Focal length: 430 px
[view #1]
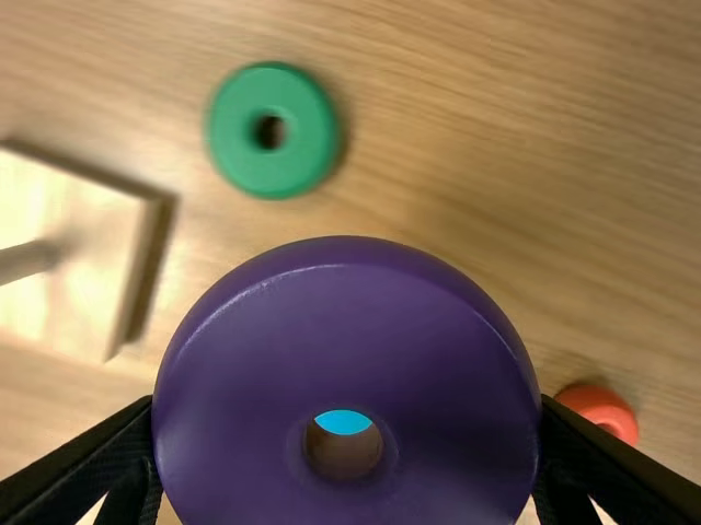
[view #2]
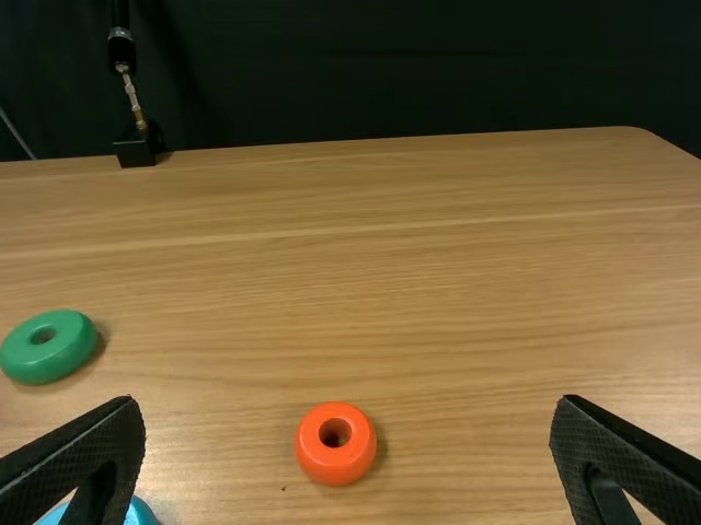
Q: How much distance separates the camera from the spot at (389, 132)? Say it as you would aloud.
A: sixty-eight centimetres
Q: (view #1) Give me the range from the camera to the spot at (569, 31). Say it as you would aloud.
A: eighteen centimetres
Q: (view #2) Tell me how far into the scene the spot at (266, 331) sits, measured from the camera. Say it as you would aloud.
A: thirty-one centimetres
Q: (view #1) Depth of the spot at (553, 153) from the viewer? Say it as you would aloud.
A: twenty centimetres
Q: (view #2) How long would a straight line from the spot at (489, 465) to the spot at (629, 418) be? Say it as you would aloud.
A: nine centimetres
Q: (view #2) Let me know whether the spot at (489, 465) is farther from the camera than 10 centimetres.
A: yes
